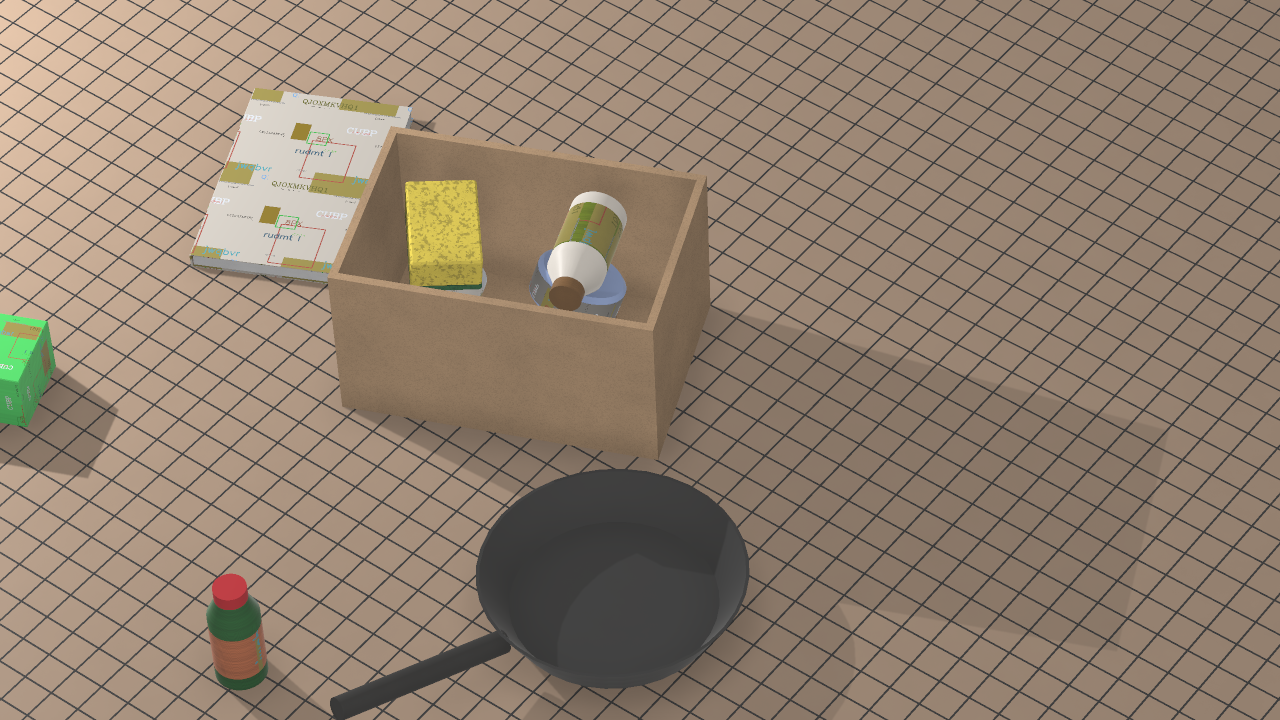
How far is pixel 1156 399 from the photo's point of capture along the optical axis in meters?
4.098

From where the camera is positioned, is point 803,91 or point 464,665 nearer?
point 464,665

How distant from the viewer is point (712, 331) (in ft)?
13.693

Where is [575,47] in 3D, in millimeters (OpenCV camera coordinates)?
(-64, -310, 4446)

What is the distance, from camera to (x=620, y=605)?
3.943 m

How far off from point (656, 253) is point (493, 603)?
0.416m

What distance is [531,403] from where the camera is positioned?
4052 millimetres

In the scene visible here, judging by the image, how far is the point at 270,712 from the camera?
3.877 meters

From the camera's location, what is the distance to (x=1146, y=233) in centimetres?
424.4

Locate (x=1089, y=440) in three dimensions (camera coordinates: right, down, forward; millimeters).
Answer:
(408, 73, 4066)

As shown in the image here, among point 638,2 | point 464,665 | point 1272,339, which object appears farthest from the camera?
point 638,2

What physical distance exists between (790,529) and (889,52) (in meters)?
0.632

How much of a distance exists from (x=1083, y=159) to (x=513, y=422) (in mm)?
643

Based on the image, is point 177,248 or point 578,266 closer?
point 578,266

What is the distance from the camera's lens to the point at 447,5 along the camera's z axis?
4494 mm

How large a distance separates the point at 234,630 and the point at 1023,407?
0.768 m

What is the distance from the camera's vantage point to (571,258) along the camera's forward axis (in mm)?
4010

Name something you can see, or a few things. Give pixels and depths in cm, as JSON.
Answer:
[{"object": "bottle", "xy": [584, 248], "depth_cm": 401.5}]
